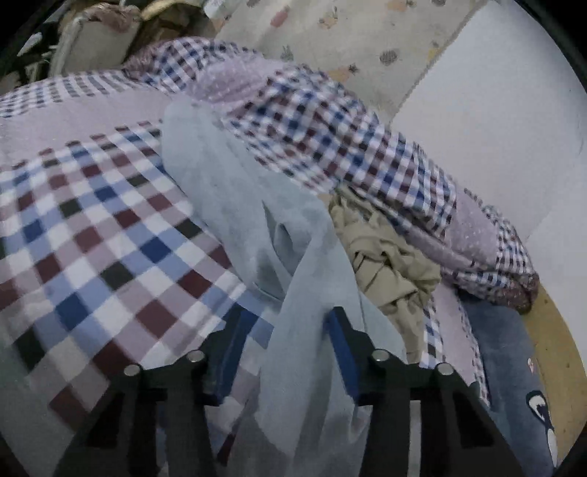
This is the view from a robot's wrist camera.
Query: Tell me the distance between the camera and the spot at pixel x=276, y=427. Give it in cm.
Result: 9.2
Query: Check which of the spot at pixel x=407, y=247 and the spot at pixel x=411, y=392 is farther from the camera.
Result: spot at pixel x=407, y=247
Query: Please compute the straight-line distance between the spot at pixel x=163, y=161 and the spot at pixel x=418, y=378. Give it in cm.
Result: 34.2
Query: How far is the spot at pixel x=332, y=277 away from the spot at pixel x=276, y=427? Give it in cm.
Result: 10.4
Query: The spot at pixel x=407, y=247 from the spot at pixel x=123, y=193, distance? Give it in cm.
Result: 39.8
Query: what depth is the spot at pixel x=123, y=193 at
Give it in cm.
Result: 19.0
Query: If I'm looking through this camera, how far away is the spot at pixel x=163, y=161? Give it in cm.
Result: 25.7
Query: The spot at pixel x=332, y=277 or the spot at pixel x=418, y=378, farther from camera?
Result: spot at pixel x=332, y=277
